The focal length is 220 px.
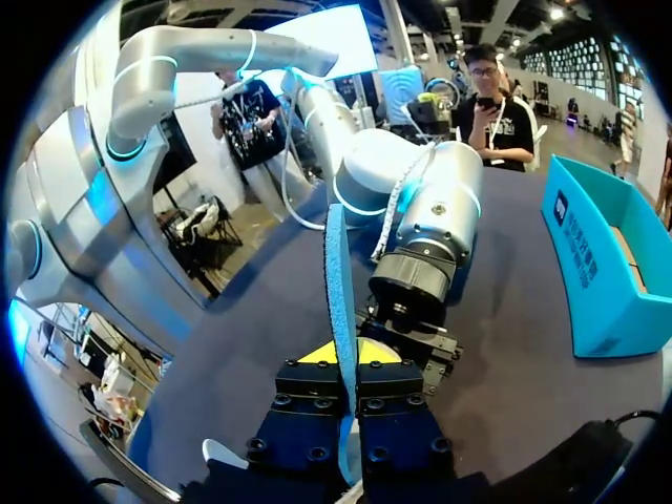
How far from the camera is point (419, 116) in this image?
198.5 centimetres

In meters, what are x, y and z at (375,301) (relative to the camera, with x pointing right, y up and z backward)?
(0.027, -0.048, -0.239)

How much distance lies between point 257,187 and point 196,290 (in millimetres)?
1064

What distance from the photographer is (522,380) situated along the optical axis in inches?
6.87

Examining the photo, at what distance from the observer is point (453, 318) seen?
26.9cm

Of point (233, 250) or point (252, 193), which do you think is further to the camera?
point (252, 193)

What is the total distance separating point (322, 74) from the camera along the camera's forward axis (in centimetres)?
40.3

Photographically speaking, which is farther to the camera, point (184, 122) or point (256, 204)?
point (256, 204)

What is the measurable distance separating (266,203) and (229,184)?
1587 mm

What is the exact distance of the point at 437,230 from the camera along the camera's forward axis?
0.723 ft

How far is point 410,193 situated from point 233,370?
37.2cm

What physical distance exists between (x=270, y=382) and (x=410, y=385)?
10.20 inches

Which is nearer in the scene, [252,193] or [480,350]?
[480,350]

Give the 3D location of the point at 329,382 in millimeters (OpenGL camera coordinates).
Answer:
(-8, -47, -74)

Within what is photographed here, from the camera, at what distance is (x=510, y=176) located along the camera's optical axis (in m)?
0.499

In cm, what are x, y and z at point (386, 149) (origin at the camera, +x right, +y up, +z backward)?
(4.7, 14.2, -26.1)

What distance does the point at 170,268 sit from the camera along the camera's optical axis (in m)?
0.567

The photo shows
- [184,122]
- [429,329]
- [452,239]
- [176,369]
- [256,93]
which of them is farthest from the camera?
[184,122]

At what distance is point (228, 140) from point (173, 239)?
102.4 centimetres

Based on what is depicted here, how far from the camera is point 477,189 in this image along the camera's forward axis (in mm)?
249

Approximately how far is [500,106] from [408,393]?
131.1 centimetres

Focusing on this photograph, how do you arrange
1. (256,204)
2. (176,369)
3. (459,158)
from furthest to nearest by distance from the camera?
1. (256,204)
2. (176,369)
3. (459,158)

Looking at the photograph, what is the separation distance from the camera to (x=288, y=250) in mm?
468
